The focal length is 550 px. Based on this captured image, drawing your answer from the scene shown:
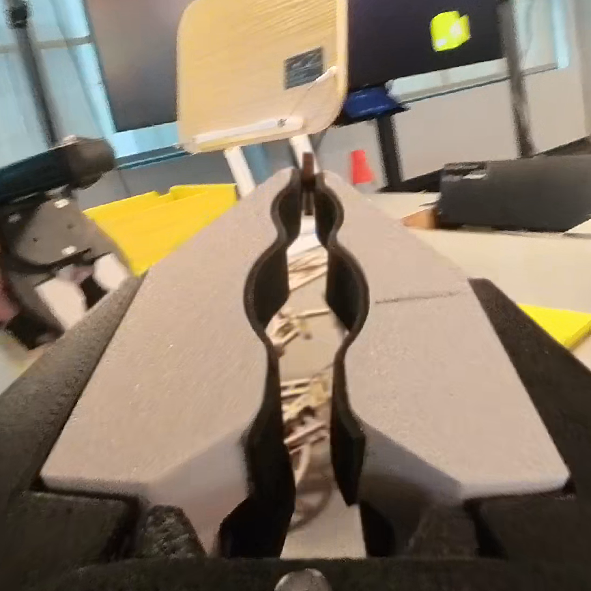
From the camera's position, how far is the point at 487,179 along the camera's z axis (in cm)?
72.7

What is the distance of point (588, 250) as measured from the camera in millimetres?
484

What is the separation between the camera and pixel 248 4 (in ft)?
2.376

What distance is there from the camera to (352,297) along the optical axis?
0.320 ft

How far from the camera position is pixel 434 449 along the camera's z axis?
7.0 centimetres

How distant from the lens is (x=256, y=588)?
0.056 metres
